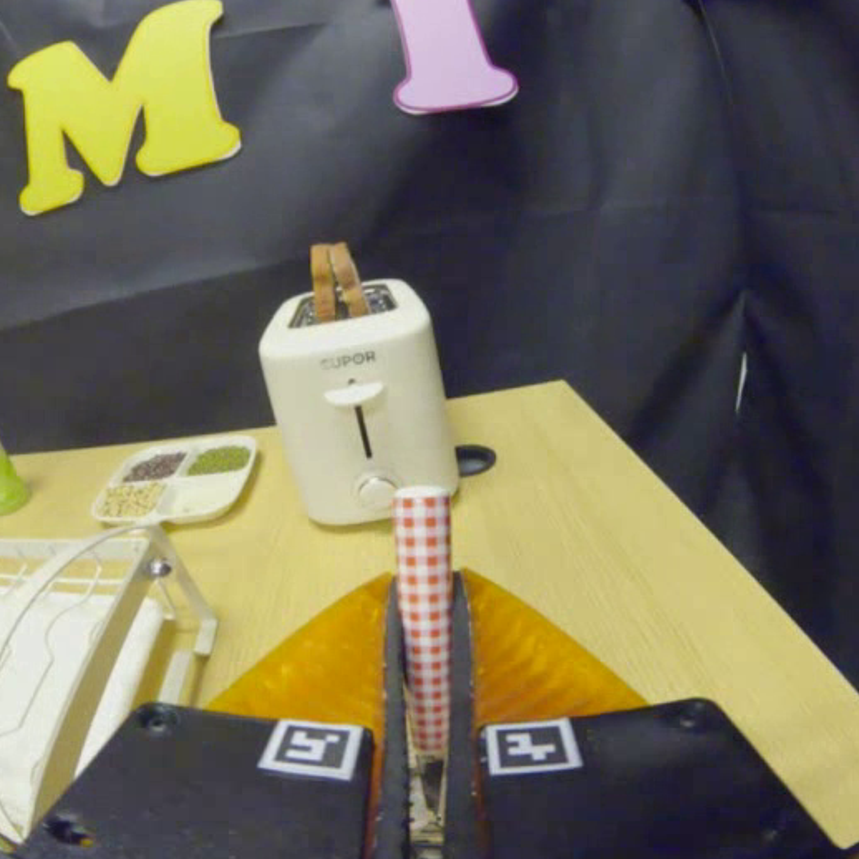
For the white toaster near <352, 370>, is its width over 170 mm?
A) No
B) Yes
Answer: A)
